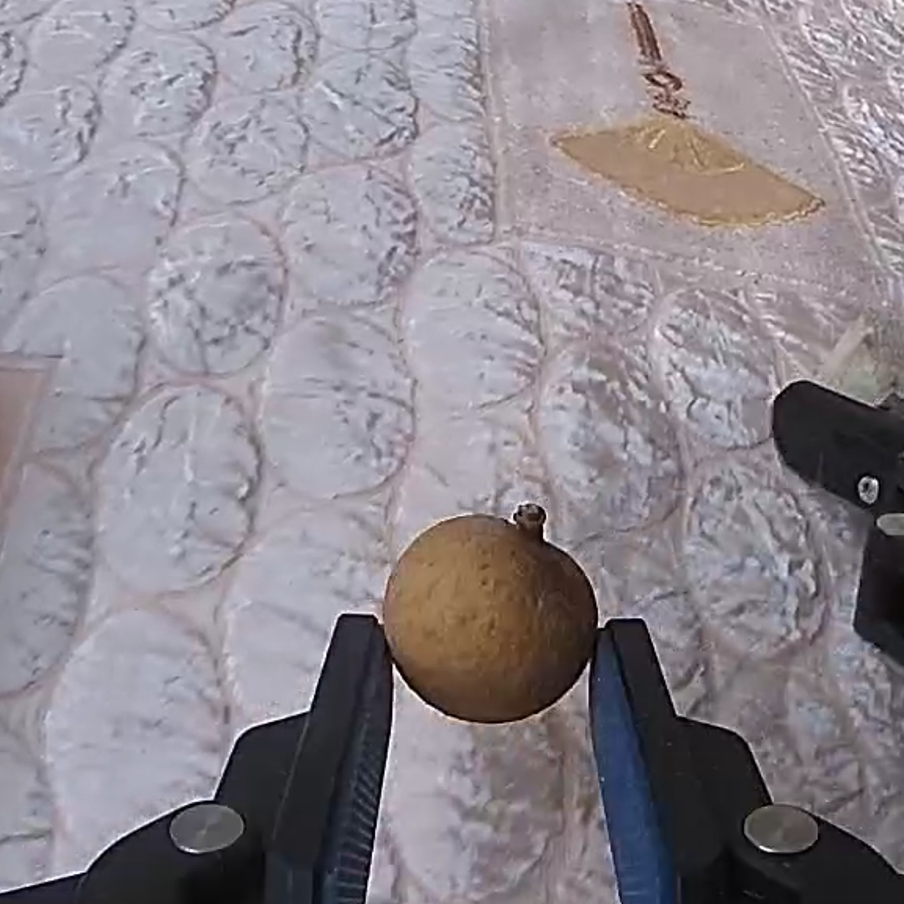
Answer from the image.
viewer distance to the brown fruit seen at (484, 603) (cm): 11
